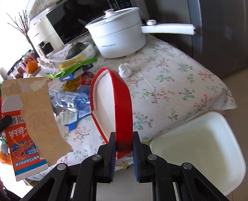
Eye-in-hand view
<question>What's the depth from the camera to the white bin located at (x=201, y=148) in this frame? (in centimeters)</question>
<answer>~27.2 centimeters</answer>
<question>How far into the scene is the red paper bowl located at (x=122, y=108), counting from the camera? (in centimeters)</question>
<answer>~9.0 centimeters</answer>
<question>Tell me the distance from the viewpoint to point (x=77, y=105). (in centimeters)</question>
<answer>~28.2 centimeters</answer>
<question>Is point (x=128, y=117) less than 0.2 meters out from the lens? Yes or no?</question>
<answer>yes</answer>
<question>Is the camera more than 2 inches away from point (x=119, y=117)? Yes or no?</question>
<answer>yes</answer>
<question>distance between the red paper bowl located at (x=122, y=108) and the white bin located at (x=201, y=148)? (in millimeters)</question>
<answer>~339 millimeters</answer>
